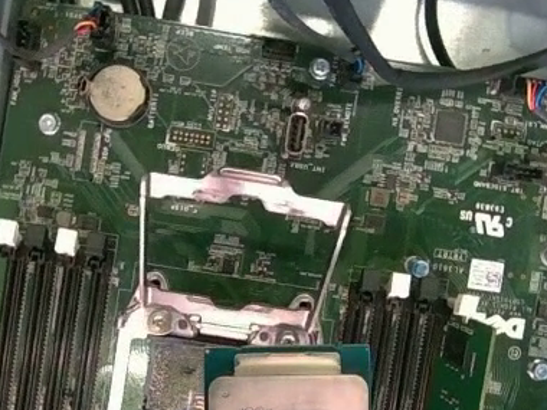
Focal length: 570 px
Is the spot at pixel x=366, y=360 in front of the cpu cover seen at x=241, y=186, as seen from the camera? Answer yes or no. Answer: yes
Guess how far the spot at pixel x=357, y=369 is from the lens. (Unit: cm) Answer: 15.5 cm
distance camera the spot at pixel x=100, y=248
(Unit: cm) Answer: 19.0 cm
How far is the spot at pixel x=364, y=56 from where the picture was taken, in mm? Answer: 187 mm
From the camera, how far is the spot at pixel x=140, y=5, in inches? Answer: 8.6 in
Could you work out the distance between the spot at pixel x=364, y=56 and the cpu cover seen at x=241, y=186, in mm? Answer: 62 mm
